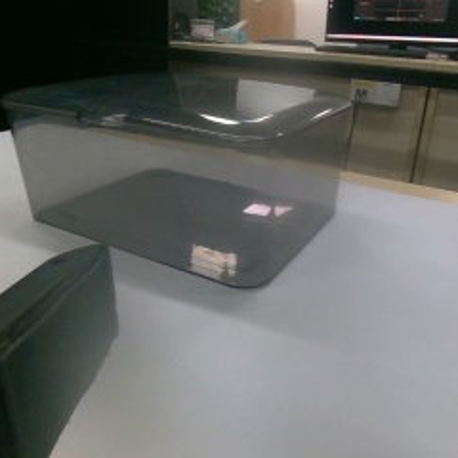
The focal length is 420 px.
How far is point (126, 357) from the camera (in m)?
0.21
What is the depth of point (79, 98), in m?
0.28
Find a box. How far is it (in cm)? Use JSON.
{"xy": [180, 166], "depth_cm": 24.8}
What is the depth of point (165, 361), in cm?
21.1
